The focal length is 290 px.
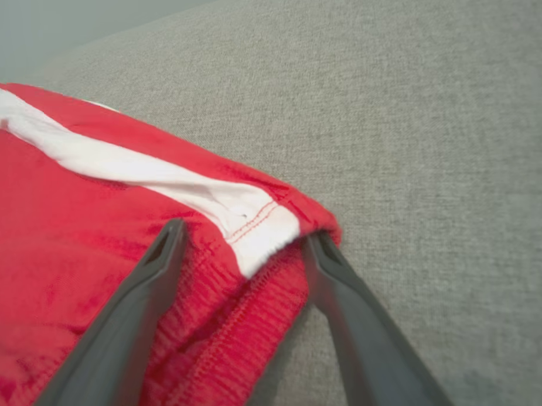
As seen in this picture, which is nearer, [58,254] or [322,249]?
[322,249]

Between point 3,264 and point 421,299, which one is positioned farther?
point 3,264

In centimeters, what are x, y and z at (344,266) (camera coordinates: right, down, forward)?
(2.0, 1.8, 8.4)

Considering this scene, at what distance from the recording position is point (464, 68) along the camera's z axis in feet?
0.406

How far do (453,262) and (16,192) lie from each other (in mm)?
222

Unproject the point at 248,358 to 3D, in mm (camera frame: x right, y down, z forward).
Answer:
(-7, 49, 90)

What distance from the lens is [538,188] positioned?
0.095m

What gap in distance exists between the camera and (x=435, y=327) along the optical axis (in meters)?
0.085

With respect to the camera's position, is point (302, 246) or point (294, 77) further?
point (294, 77)

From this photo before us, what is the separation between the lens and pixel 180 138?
140 millimetres

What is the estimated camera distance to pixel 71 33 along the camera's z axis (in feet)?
1.748

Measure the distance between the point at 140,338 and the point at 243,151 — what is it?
8.8cm

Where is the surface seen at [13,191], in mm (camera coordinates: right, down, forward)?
(-160, -8, 158)

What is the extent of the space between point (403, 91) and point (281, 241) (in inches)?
3.23

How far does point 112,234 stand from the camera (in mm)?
121

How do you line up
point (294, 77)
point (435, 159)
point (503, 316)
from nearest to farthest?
point (503, 316), point (435, 159), point (294, 77)

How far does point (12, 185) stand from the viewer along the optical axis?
0.161m

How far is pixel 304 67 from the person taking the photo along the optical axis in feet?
0.486

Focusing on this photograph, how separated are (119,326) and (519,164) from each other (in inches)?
4.96

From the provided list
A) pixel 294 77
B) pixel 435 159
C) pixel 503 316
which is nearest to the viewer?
pixel 503 316

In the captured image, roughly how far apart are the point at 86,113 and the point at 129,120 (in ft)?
0.118

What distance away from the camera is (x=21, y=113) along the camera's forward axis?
17.9 cm

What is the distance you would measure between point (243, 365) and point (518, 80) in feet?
0.464
